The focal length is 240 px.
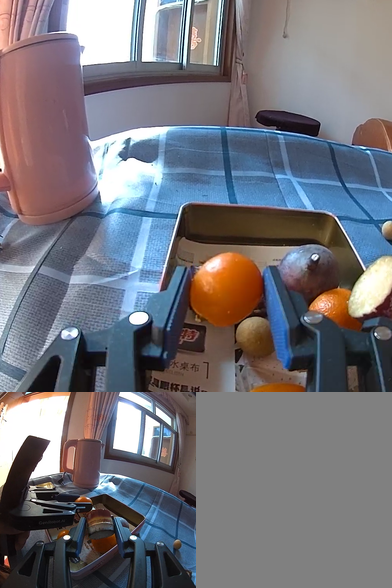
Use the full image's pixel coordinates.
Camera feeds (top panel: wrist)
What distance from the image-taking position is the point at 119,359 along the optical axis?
0.056 m

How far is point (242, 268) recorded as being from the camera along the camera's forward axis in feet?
0.362

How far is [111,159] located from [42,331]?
0.968ft

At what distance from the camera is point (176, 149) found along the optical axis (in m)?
0.380

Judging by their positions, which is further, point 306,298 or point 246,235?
point 246,235

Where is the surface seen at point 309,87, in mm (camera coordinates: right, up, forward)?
(1135, 1157, 2080)

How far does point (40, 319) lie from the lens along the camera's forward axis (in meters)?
0.143

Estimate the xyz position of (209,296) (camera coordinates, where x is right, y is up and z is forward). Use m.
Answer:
(0.005, -0.047, 0.104)

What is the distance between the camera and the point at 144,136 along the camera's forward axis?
395 millimetres

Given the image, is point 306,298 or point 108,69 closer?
point 306,298

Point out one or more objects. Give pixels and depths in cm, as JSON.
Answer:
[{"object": "small brown round fruit", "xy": [254, 335], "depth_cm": 12.6}, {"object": "metal tin", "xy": [255, 218], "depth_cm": 22.1}, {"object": "bench", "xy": [289, 121], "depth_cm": 185.7}, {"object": "purple fruit", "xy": [308, 269], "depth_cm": 14.6}]

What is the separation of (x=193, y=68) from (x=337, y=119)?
153.3 cm

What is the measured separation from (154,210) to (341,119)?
246.5cm

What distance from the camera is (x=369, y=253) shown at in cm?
21.6

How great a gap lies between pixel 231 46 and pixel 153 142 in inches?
85.74

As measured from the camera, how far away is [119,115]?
121.2 cm

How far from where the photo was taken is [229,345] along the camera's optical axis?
0.141 m

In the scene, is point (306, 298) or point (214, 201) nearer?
point (306, 298)
